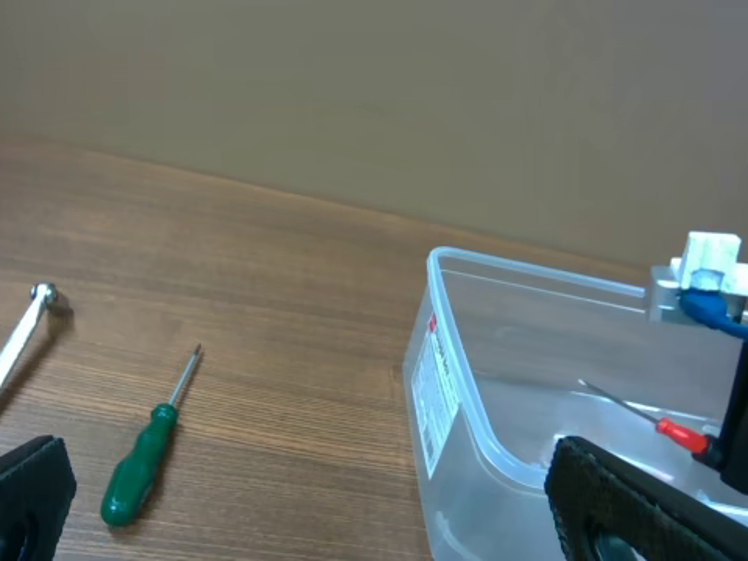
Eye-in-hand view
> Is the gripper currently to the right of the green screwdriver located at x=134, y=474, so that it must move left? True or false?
True.
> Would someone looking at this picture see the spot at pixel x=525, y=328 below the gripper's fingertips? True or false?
False.
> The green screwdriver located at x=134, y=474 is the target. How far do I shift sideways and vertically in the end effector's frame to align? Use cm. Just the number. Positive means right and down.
(-8.8, 12.3)
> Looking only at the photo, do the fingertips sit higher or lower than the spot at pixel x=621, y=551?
Higher.
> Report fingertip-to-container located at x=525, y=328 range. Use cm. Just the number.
31.2
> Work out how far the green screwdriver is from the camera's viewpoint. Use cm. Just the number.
24.9
